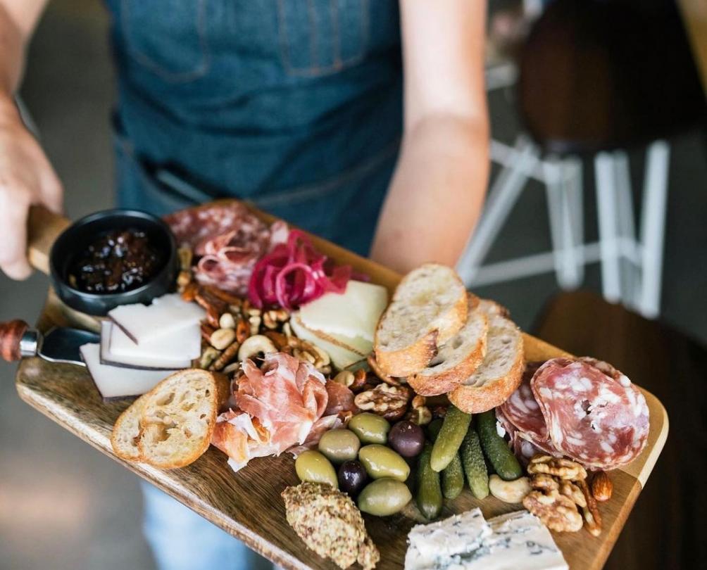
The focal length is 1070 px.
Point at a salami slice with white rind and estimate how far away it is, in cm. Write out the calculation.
Location: (591, 412)
Endpoints: (543, 365), (638, 454)
Span in the image = √((638 - 543)² + (454 - 365)²) = 130 px
True span ≈ 7.0 cm
Distance = focal length · true span / span in the image = 1070 · 7.0 / 130 = 57.6 cm
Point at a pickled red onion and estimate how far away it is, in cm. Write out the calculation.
Location: (295, 274)
Endpoints: (248, 283), (350, 265)
Span in the image = √((350 - 248)² + (283 - 265)²) = 104 px
True span ≈ 6.2 cm
Distance = focal length · true span / span in the image = 1070 · 6.2 / 104 = 63.8 cm
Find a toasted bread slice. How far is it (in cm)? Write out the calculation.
Location: (420, 319)
Endpoints: (386, 372), (453, 269)
Span in the image = √((453 - 386)² + (372 - 269)²) = 123 px
True span ≈ 7.0 cm
Distance = focal length · true span / span in the image = 1070 · 7.0 / 123 = 60.9 cm
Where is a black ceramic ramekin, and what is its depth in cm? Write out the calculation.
Location: (92, 232)
Endpoints: (49, 273), (175, 245)
Span in the image = √((175 - 49)² + (273 - 245)²) = 129 px
True span ≈ 7.9 cm
Distance = focal length · true span / span in the image = 1070 · 7.9 / 129 = 65.5 cm
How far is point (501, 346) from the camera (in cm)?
61.3
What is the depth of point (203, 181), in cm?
83.6
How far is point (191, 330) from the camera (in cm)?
63.1
